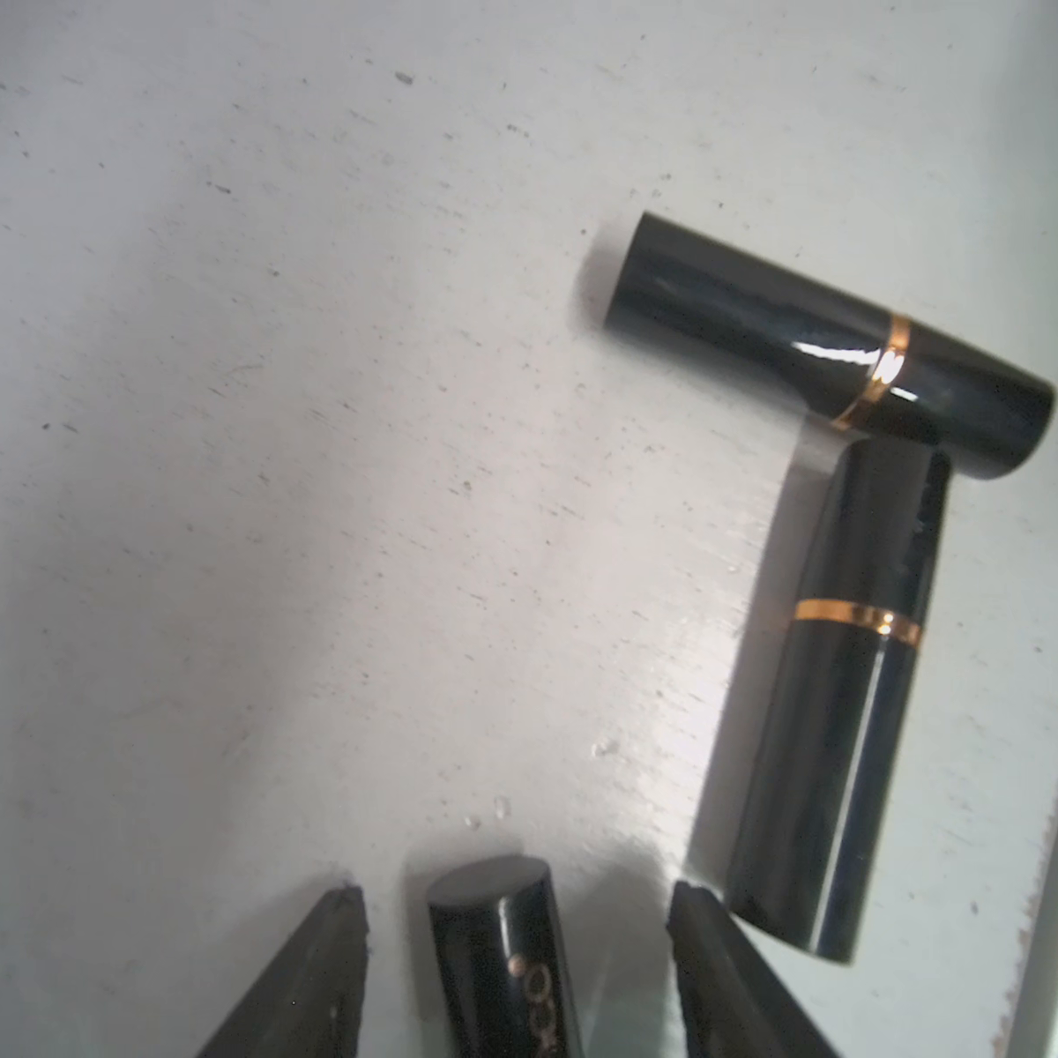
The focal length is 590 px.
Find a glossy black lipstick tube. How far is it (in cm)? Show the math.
Pixel: (880, 372)
Edge pixels: (621, 271), (1039, 439)
Apparent size = sqrt((1039 - 621)^2 + (439 - 271)^2) = 450 px
Actual size: about 7.7 cm
Depth = focal length * actual size / apparent size = 590 * 7.7 / 450 = 10.1 cm
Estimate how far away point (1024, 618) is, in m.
0.116
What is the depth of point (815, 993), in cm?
10.2
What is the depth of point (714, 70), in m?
0.132
